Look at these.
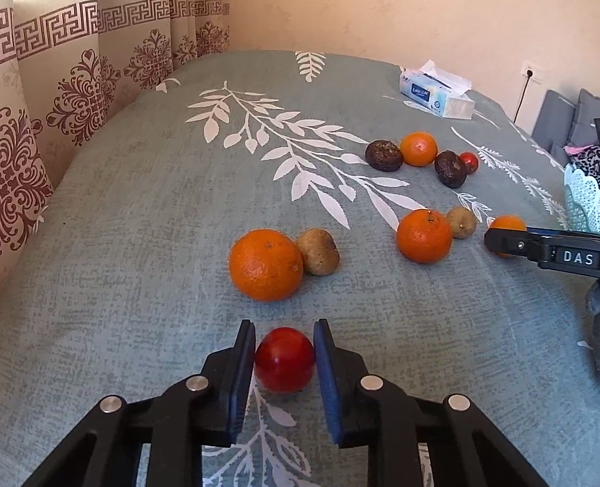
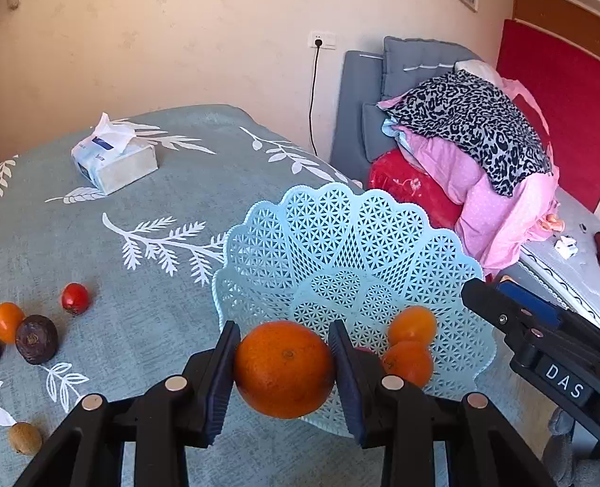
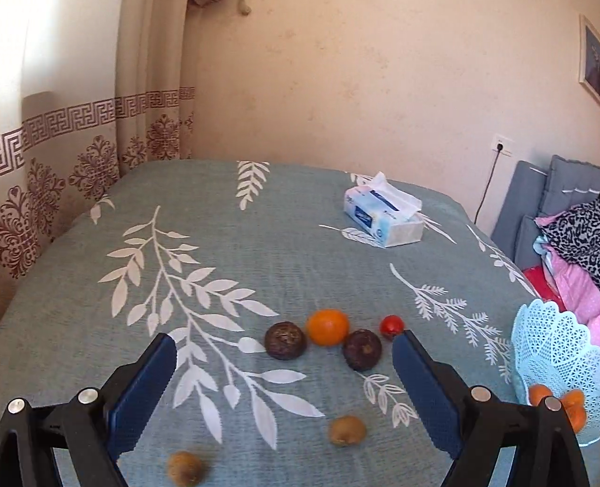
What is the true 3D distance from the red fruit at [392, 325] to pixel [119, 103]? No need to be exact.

~634 mm

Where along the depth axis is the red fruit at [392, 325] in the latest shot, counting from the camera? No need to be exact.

~289 mm

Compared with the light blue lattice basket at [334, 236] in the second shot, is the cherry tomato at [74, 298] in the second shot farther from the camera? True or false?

false

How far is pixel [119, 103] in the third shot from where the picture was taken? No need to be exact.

~467 mm

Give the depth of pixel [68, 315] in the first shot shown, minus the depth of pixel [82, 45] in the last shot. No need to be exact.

-181 mm

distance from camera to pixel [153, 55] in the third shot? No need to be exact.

~574 mm

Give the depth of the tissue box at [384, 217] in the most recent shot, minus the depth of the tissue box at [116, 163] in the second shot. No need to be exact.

131 mm

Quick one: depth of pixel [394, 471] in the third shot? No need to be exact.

~168 mm

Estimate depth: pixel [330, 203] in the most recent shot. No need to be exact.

~533 mm

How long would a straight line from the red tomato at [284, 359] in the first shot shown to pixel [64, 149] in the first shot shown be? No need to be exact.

~379 mm

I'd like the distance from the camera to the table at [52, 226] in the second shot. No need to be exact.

~257 mm

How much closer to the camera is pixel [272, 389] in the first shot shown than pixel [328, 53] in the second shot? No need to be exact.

1156 mm

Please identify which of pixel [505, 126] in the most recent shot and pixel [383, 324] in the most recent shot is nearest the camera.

pixel [383, 324] in the most recent shot

